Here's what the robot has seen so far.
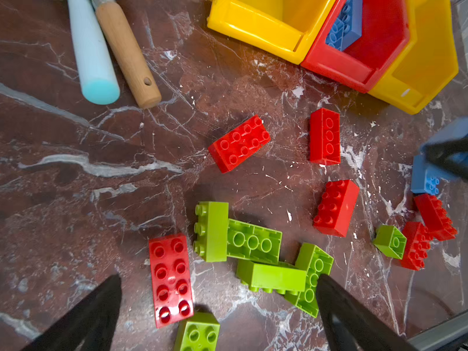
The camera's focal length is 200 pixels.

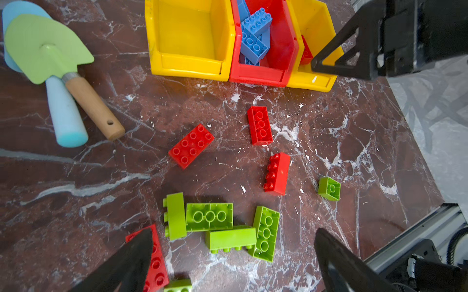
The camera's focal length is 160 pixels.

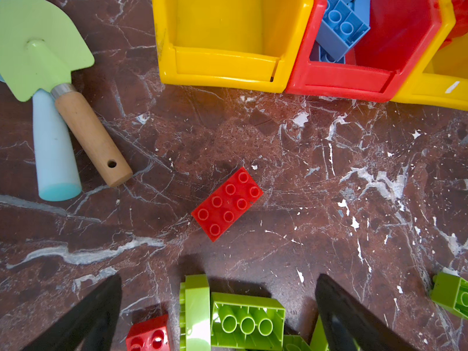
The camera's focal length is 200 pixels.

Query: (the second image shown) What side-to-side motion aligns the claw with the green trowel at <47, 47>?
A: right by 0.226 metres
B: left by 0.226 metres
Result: B
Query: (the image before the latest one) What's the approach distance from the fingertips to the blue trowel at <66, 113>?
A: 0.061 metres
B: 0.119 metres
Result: B
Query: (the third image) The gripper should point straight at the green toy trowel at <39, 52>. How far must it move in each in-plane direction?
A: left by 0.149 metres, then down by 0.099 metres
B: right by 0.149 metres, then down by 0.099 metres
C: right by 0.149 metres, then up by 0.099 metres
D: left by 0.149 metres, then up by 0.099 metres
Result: D
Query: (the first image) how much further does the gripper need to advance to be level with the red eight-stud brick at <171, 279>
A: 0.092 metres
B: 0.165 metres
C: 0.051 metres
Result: C
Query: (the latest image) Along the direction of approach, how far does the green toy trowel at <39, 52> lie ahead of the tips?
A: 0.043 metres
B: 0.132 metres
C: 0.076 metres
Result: B
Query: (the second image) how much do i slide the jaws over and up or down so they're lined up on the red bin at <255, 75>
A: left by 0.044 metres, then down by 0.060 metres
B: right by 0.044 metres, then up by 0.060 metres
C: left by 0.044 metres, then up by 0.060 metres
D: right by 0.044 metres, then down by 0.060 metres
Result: B
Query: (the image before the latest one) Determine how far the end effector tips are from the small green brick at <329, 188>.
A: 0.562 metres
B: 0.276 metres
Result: B
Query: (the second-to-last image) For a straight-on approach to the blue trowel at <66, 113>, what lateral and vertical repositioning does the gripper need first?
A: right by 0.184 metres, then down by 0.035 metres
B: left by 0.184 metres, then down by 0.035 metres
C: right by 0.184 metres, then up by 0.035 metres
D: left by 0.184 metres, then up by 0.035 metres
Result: D
